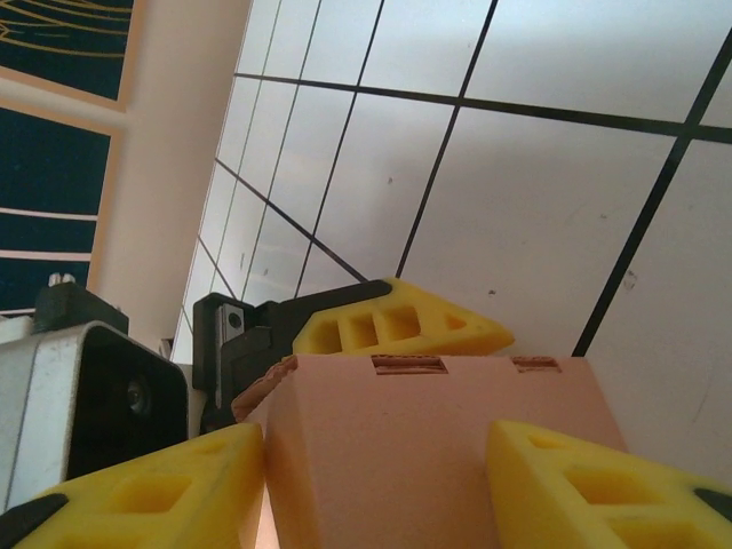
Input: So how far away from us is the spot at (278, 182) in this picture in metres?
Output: 0.373
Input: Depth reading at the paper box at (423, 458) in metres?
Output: 0.090
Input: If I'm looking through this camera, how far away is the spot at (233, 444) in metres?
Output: 0.080
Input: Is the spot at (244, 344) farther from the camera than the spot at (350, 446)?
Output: Yep
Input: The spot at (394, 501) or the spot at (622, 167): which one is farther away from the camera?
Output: spot at (622, 167)
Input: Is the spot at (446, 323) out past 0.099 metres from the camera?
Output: Yep
